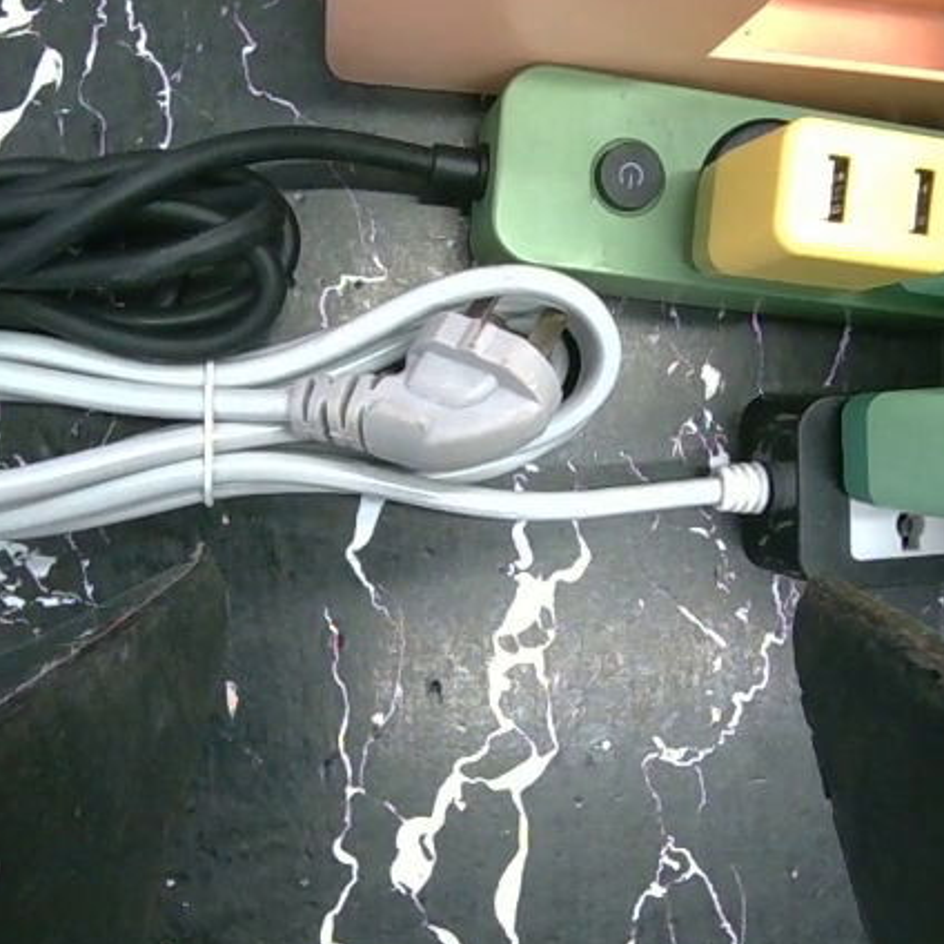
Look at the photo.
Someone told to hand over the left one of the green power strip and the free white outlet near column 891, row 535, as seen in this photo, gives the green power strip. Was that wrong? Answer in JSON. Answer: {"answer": "no"}
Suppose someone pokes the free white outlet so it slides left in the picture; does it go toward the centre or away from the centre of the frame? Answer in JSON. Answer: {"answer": "toward the centre"}
